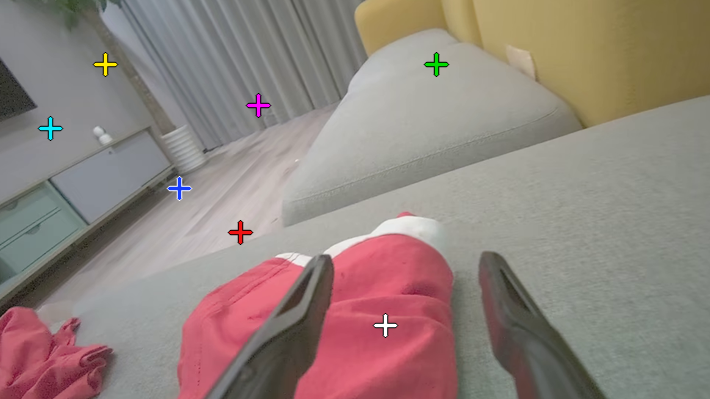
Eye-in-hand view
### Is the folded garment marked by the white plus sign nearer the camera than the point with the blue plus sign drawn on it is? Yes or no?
yes

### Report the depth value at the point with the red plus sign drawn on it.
approx. 5.4 ft

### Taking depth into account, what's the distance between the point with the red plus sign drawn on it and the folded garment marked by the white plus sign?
approx. 5.1 ft

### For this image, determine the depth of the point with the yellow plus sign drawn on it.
approx. 10.8 ft

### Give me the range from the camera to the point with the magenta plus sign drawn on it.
approx. 13.0 ft

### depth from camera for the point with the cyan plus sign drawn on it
approx. 8.7 ft

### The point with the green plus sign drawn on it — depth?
approx. 3.7 ft

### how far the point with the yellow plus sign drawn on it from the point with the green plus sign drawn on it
approx. 10.5 ft

